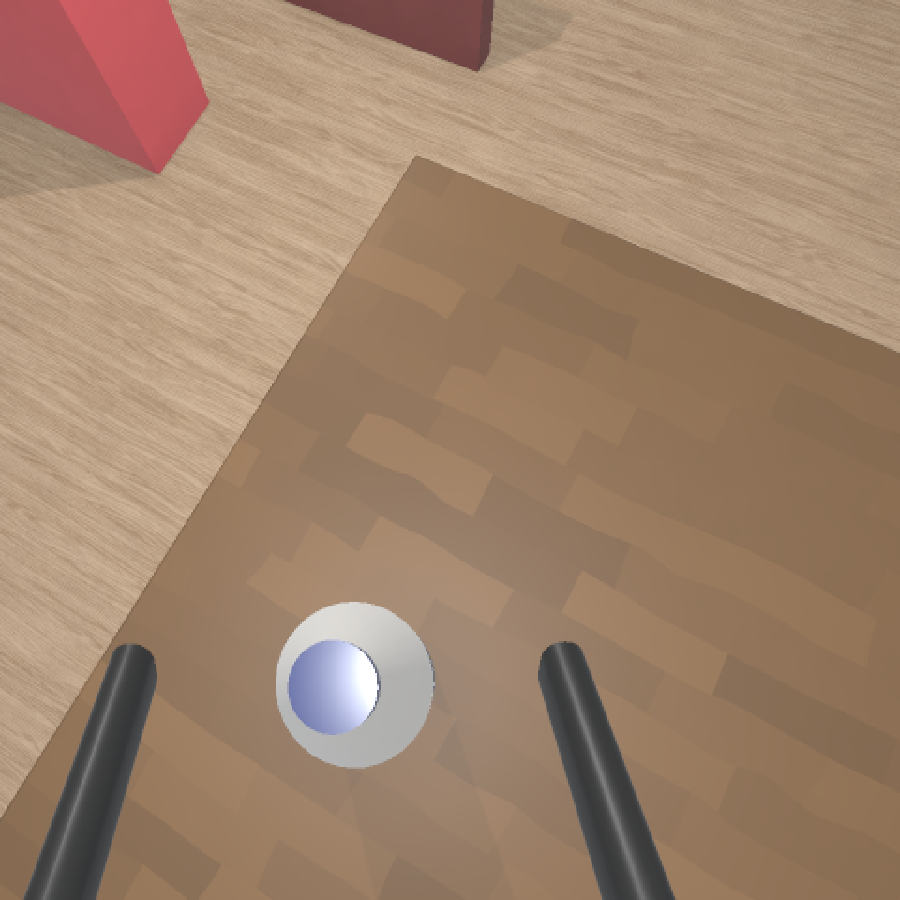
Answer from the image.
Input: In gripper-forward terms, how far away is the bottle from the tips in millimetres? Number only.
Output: 61
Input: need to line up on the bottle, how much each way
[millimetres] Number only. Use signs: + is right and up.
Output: [+2, -74]
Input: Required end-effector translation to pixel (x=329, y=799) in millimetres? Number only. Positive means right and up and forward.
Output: [-10, -270, +154]
